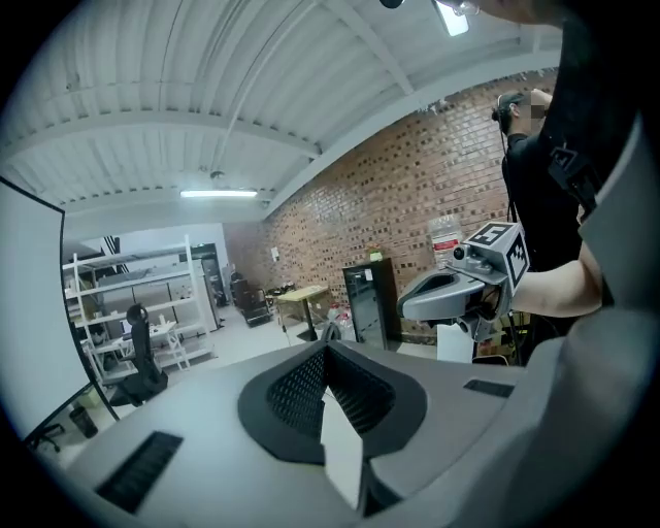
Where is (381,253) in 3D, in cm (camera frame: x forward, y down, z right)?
(171.8, -4.7, 64.5)

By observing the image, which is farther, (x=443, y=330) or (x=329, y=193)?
(x=329, y=193)

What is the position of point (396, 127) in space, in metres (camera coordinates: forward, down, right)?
(1.290, -1.393, 0.770)

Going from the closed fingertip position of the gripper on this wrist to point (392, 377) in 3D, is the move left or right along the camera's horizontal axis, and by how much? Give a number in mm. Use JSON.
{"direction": "right", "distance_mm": 23}

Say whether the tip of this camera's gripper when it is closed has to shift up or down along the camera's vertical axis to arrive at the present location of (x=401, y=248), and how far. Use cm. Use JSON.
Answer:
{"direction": "up", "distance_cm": 15.1}

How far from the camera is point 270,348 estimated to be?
219.2cm

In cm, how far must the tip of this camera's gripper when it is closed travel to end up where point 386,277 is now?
152.0

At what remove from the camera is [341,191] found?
1957 millimetres

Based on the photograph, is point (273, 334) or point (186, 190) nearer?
point (186, 190)

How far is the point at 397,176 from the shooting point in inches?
56.22

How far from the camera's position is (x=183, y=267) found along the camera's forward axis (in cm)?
219.9

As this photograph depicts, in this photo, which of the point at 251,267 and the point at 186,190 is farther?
the point at 251,267

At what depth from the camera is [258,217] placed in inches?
137.40

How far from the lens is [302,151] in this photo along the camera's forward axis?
1933 mm

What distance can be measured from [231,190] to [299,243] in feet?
4.698

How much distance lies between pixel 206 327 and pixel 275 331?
126.8 cm

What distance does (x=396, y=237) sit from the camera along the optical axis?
1.560 meters

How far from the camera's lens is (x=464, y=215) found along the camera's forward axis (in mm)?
1065

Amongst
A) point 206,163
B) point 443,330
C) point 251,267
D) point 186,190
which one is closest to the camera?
point 443,330

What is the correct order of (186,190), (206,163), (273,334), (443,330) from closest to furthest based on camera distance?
(443,330) → (186,190) → (206,163) → (273,334)

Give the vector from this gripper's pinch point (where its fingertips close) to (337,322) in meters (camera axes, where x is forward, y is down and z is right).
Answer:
(1.614, 0.703, 0.145)

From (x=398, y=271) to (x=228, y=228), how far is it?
7081 mm

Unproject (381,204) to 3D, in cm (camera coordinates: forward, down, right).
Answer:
(162.0, -58.3, 62.5)

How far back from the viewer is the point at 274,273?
12.132 ft

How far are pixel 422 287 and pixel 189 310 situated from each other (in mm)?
4466

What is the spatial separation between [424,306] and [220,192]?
2663mm

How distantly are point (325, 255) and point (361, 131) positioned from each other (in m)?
1.759
